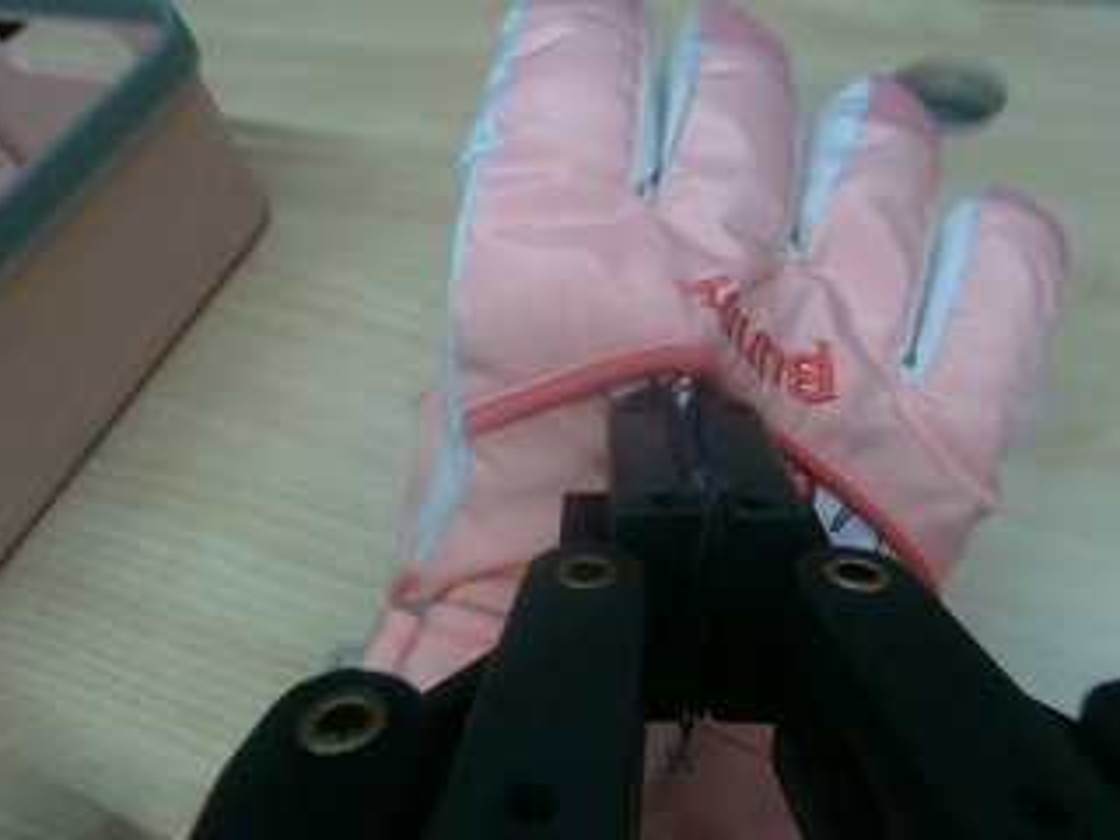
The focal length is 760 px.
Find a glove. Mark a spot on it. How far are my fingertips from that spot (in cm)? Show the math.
Where the fingertips would meet: pixel (661, 463), depth ≈ 11.2 cm
Glove: pixel (677, 250), depth ≈ 12.7 cm
Ahead = object depth - fingertip depth = 12.7 - 11.2 = 1.5 cm
Right of the fingertips ≈ 0.4 cm
Down from the fingertips ≈ -3.5 cm
Distance = sqrt(ahead^2 + right^2 + down^2) = sqrt(1.5^2 + 0.4^2 + (-3.5)^2) = 3.8 cm
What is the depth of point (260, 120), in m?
0.387
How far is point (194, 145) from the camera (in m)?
0.288
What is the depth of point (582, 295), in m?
0.121
